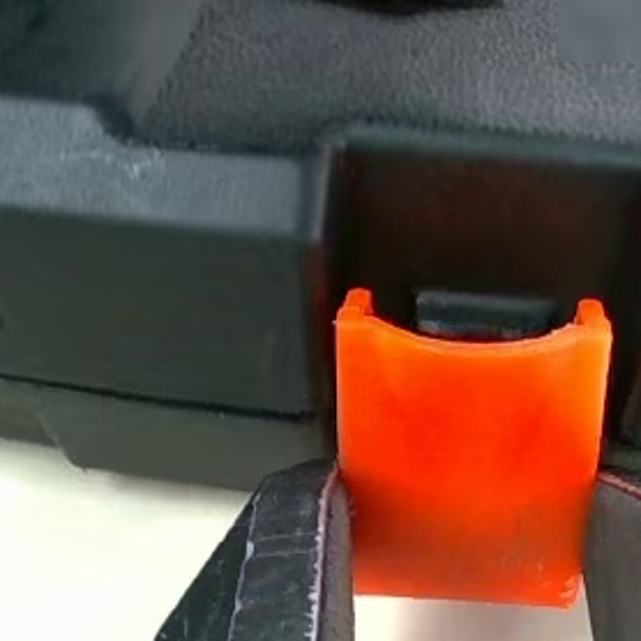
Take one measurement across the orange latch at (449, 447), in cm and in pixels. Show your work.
Actual span ≈ 2.7 cm
Edge pixels: (339, 443), (597, 454)
Span in the image = √((597 - 339)² + (454 - 443)²) = 258 px
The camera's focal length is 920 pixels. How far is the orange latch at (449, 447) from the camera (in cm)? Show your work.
Depth = focal length × actual span / span in the image = 920 × 2.7 / 258 = 9.6 cm
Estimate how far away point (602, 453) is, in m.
0.112
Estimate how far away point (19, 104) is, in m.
0.096
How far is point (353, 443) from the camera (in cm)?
9.5
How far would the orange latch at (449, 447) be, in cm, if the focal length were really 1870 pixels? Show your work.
Depth = focal length × actual span / span in the image = 1870 × 2.7 / 258 = 19.6 cm
